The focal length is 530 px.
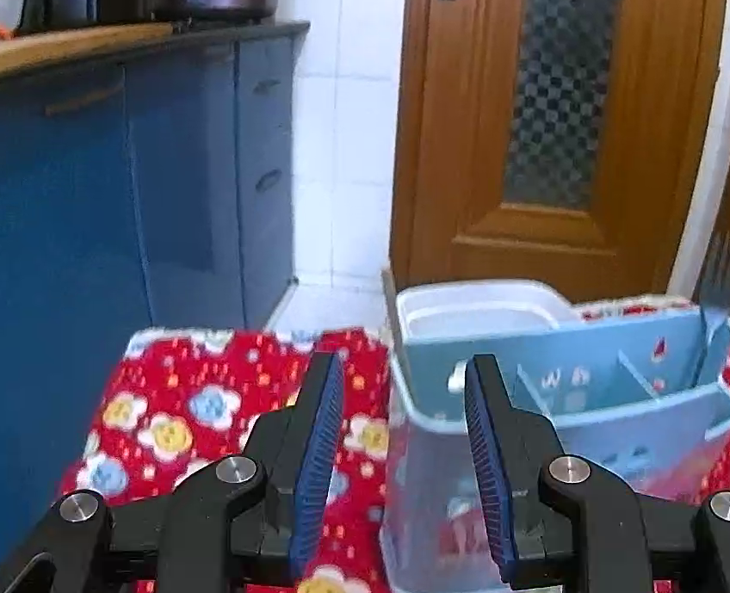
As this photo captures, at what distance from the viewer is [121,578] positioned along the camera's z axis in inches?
2.82

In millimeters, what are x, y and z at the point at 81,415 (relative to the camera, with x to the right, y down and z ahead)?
(-389, 172, 645)

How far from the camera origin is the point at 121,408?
0.377 m

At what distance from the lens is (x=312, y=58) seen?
1322 millimetres

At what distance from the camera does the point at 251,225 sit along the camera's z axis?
4.020ft

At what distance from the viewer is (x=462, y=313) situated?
39.3 cm

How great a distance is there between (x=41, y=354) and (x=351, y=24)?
1.108 m

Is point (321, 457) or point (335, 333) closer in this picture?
point (321, 457)

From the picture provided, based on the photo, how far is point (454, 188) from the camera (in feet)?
4.635

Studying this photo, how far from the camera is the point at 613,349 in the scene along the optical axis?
260 mm

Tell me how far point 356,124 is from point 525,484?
4.625 feet

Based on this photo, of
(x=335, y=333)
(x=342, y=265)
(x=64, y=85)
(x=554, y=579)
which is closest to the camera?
(x=554, y=579)

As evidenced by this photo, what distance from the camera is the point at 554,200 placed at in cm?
139.5

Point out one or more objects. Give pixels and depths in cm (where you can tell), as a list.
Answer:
- red flowered tablecloth [213, 416]: 37.4 cm
- white tub [475, 313]: 39.5 cm
- metal fork [720, 279]: 24.4 cm
- light blue utensil caddy [626, 408]

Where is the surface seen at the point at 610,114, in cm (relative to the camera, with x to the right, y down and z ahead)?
(64.9, -47.3, 123.9)

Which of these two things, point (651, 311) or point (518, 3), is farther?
point (518, 3)

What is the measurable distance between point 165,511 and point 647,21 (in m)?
1.465

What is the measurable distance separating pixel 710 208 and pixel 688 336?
129.0cm
